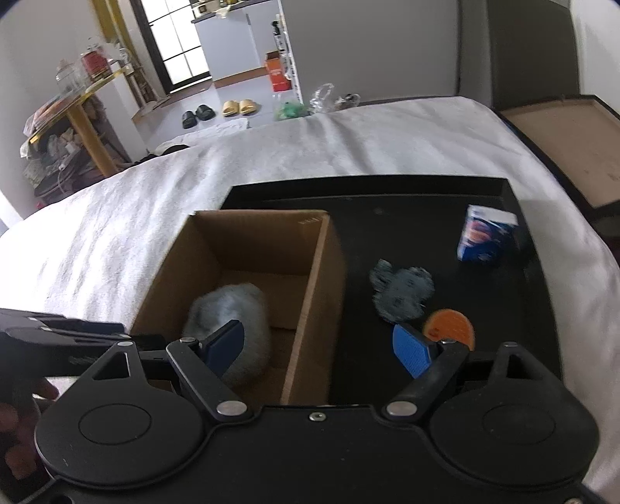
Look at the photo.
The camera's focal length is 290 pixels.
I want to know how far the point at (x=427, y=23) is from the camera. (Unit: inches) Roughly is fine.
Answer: Around 40 in.
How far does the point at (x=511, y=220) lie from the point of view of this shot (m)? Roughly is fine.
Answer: Around 0.23 m.
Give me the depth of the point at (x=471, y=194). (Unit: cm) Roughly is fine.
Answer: Around 35 cm.
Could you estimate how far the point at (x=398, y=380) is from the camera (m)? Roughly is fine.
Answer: Around 0.23 m.
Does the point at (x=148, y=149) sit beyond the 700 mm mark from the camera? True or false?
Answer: True.
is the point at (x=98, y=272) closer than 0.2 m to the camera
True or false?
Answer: False.
